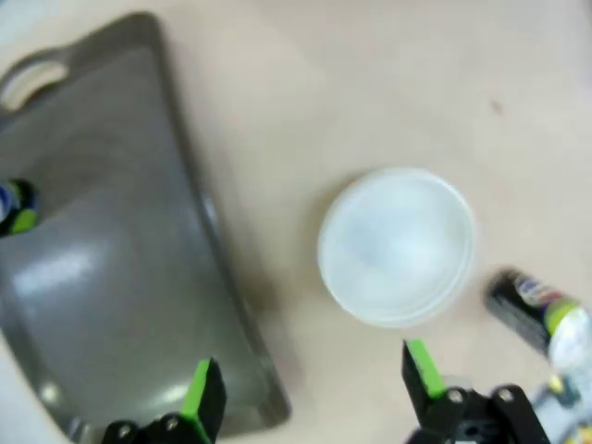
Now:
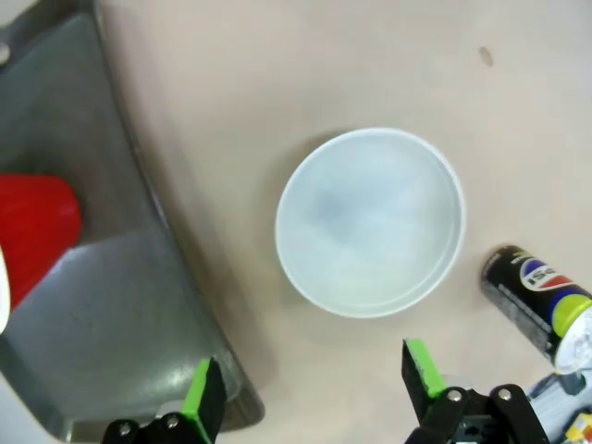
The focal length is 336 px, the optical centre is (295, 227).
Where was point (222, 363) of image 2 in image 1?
[255, 368]
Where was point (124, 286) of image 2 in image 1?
[169, 295]
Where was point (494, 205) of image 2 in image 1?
[499, 232]
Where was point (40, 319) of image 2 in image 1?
[77, 323]
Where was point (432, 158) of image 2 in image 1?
[449, 192]
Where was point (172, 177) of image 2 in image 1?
[223, 199]
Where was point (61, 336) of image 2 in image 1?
[98, 340]
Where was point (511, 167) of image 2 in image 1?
[514, 199]
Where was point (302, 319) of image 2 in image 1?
[330, 329]
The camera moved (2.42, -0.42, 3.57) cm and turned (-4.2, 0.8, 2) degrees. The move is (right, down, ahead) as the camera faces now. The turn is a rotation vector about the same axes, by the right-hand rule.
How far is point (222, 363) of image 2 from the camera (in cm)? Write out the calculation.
In image 1: (255, 368)
Lens distortion: too large to triangulate
Depth by eye ≈ 26.0 cm
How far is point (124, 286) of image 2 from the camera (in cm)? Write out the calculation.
In image 1: (169, 295)
Lens distortion: too large to triangulate
Depth by eye ≈ 23.8 cm
